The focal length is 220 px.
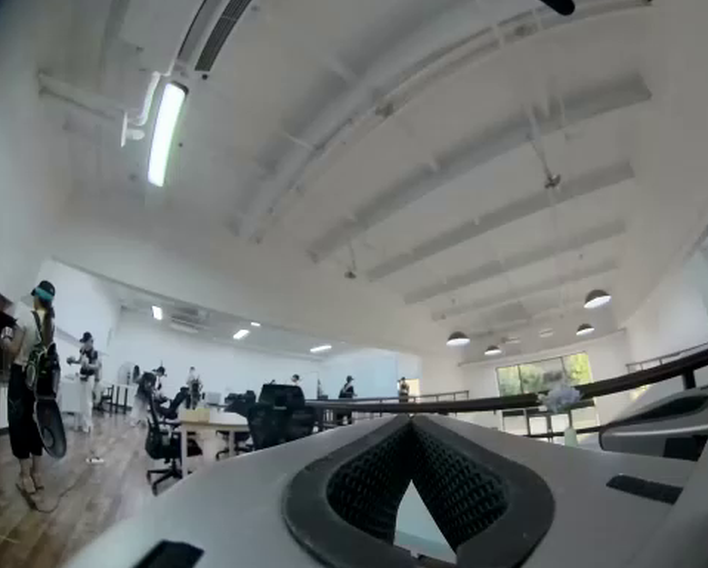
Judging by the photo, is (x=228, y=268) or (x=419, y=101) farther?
(x=228, y=268)

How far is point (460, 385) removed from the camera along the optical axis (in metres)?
4.984

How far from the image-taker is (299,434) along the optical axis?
148.5cm

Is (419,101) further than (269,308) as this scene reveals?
No

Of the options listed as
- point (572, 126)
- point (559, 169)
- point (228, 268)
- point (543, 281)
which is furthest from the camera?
point (543, 281)

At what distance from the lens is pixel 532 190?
8.150 feet

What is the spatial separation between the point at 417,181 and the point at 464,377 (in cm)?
499.1

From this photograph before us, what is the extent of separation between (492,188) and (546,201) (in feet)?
3.111

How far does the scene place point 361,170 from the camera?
2.690 m

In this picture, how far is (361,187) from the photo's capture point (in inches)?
114.53

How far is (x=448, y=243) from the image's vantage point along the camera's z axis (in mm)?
3614

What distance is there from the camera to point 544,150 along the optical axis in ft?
6.261

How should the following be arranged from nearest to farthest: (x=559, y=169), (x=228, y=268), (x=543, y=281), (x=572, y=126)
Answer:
(x=572, y=126) < (x=559, y=169) < (x=228, y=268) < (x=543, y=281)

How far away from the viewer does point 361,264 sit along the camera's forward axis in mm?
4487

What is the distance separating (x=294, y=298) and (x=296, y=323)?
431mm

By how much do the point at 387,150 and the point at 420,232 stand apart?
1605 millimetres

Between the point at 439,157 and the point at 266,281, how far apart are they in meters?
3.122

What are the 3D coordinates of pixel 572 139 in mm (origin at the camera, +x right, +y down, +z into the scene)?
(2489, -1883, 1642)

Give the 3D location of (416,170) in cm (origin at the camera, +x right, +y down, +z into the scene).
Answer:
(73.1, -145.9, 262.7)

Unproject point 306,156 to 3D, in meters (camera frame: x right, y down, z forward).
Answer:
(-0.564, -1.404, 2.369)

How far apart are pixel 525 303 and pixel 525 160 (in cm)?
396.3

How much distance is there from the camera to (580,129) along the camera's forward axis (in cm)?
149.2

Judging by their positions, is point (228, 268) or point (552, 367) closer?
point (228, 268)
